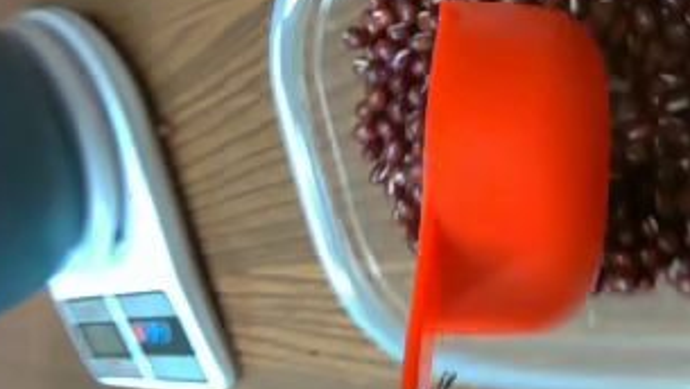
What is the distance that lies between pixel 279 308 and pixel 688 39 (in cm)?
24.6

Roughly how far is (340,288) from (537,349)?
0.057 metres

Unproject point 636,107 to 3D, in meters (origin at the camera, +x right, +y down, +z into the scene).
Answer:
(0.067, -0.020, 0.163)

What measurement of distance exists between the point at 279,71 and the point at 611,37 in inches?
3.32

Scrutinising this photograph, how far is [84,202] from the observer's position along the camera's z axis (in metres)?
0.377

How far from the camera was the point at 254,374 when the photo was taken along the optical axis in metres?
0.388

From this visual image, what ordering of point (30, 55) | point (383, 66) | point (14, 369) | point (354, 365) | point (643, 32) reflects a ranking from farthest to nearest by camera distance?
1. point (14, 369)
2. point (30, 55)
3. point (354, 365)
4. point (383, 66)
5. point (643, 32)

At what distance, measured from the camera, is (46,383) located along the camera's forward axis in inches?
24.28

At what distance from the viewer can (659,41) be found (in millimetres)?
157

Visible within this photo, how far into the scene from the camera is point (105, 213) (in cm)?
38.0

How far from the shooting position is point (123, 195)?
0.382m

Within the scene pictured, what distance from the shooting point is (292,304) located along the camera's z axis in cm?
34.8

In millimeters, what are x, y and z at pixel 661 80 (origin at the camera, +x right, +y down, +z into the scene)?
(72, -26, 158)

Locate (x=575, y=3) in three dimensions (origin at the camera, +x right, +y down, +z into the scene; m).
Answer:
(0.054, -0.045, 0.167)

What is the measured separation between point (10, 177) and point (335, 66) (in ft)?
0.656

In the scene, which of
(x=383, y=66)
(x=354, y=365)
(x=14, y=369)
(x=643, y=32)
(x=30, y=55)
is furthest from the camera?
(x=14, y=369)

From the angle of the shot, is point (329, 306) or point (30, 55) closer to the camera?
point (329, 306)

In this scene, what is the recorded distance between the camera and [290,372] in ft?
1.195

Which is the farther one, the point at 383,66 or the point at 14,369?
the point at 14,369

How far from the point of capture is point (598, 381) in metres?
0.146

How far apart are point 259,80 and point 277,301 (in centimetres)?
10.6

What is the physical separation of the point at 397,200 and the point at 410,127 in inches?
0.84

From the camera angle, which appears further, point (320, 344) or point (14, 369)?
point (14, 369)
